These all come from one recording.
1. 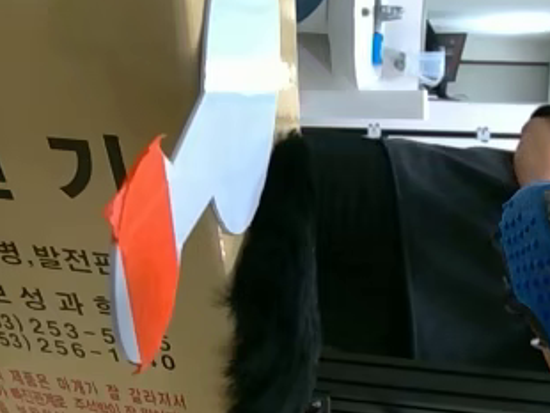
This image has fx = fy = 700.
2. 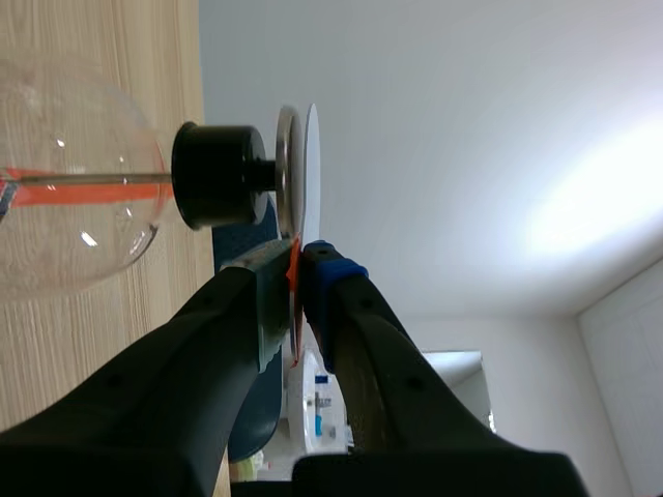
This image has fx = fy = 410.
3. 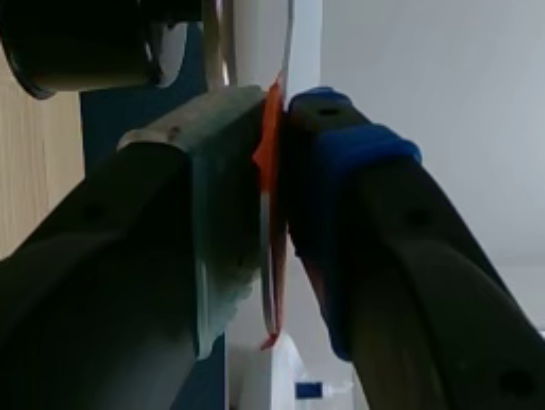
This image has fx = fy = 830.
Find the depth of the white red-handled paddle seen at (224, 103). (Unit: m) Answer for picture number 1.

The camera is 0.135 m from the white red-handled paddle seen at (224, 103).

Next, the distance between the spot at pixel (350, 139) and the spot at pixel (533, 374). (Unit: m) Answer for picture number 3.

Looks like 0.046 m.

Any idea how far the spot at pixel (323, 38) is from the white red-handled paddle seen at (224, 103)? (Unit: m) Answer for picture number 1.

Estimated: 2.601 m.

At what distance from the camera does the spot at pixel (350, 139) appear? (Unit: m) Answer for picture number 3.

It's about 0.108 m away.

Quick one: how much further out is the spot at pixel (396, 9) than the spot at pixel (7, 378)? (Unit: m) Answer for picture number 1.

2.552 m behind.

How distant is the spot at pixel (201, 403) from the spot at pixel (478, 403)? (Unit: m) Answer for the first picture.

It comes to 0.780 m.

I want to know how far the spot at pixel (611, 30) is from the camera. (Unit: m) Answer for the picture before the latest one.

About 1.100 m.

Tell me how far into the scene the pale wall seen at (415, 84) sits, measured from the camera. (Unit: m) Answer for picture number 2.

It's about 1.247 m away.

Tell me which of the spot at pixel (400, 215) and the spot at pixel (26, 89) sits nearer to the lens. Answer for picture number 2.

The spot at pixel (26, 89) is closer.

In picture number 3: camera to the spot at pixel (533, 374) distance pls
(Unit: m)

Looks like 0.069 m.

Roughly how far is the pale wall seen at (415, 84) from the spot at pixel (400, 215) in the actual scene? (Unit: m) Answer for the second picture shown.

Looks like 0.714 m.

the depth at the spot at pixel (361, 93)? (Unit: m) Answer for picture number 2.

Roughly 1.275 m from the viewpoint.

